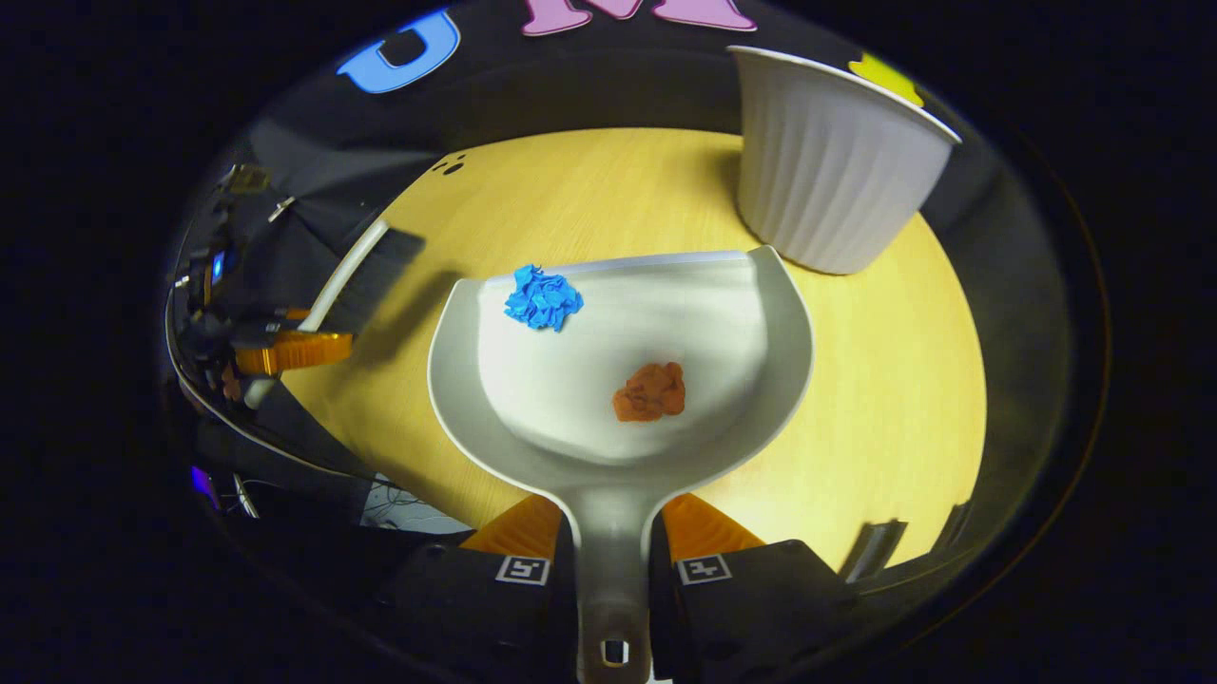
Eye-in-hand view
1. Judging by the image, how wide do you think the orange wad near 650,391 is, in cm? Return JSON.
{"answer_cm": 3.9}
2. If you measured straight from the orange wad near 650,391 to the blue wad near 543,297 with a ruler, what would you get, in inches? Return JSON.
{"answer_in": 3.5}
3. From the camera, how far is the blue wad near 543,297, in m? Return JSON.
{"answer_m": 0.179}
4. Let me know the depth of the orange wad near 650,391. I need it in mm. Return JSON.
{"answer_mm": 159}
